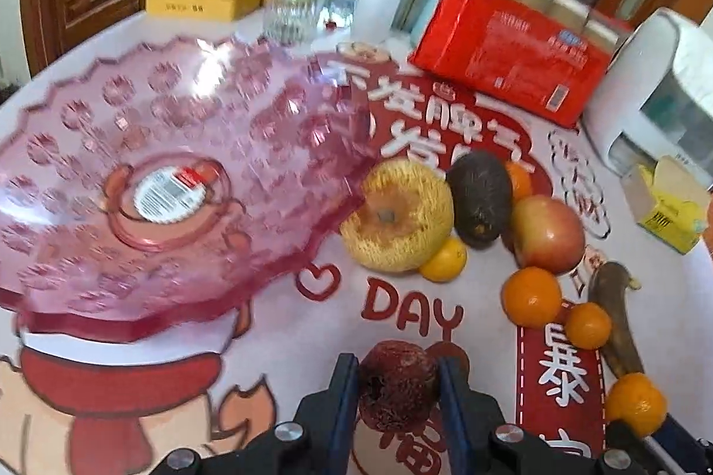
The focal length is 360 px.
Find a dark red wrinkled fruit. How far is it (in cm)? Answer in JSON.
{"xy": [396, 373], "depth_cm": 11.9}
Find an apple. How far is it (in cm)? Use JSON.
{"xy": [548, 238], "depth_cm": 25.0}
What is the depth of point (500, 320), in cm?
25.9
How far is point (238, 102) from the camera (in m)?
0.256
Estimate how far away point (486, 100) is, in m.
0.464
